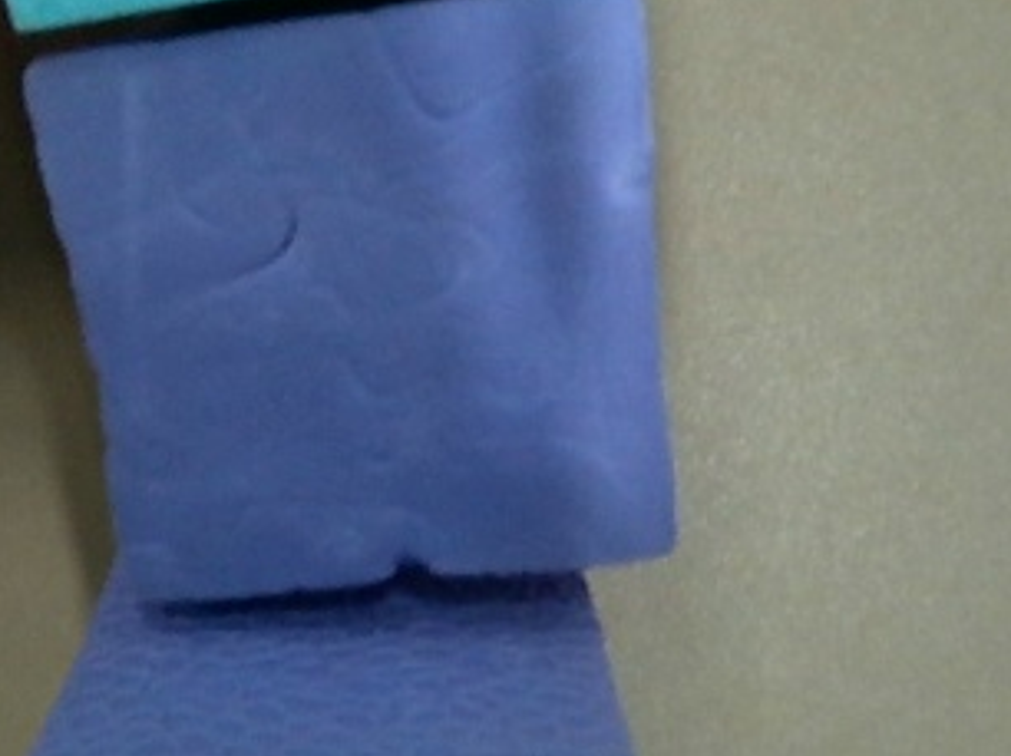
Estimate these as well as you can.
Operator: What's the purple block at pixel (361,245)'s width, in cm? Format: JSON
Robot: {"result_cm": 5.7}
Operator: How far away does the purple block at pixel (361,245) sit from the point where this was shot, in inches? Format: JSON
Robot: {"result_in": 4.9}
